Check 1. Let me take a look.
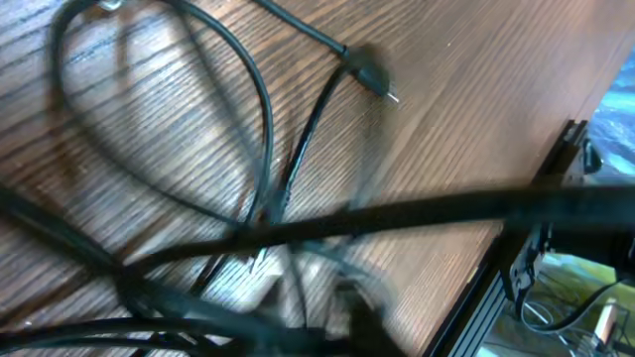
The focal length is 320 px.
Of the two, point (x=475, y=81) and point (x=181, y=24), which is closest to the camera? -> Point (x=181, y=24)
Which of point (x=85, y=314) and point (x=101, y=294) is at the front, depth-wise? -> Point (x=85, y=314)
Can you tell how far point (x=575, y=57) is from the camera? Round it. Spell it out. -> Thirty-nine centimetres
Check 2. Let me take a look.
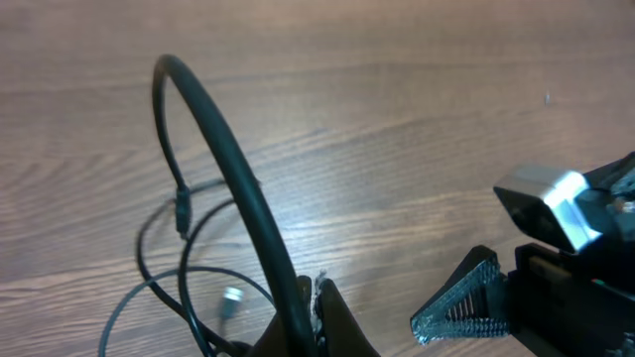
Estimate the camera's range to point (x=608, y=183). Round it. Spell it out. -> Fifteen centimetres
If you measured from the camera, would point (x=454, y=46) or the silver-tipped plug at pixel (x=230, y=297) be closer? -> The silver-tipped plug at pixel (x=230, y=297)
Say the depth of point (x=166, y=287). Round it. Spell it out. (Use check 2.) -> Thirty-four centimetres
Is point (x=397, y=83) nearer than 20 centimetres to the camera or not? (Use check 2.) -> No
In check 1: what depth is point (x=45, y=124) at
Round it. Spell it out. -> Ten centimetres
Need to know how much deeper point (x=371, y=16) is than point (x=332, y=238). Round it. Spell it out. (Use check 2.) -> Twelve centimetres
